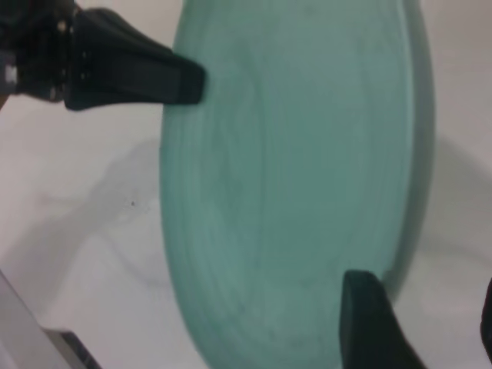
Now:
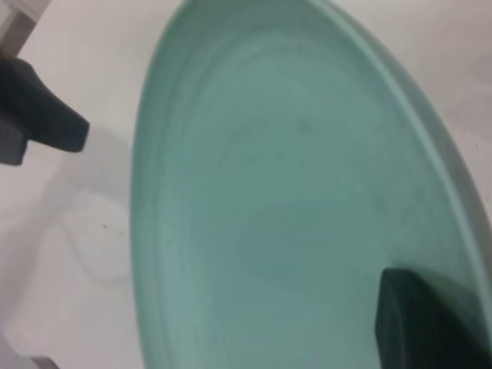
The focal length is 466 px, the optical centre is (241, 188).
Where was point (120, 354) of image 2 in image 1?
[142, 329]
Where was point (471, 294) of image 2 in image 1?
on the gripper
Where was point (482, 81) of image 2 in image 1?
out of view
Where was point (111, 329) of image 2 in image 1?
[134, 304]
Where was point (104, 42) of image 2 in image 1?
[140, 24]
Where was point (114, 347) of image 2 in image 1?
[136, 322]
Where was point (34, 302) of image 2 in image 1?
[59, 275]
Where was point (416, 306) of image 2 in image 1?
on the gripper
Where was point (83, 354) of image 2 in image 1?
[105, 328]
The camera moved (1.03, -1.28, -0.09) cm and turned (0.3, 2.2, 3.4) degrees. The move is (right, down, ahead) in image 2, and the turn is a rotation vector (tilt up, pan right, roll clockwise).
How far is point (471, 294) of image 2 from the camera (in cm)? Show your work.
In image 1: it moves with the camera, so can't triangulate
Depth by eye ≈ 11.3 cm
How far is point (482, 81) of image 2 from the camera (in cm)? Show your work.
In image 1: out of view, so can't triangulate
Depth by eye ≈ 33.9 cm
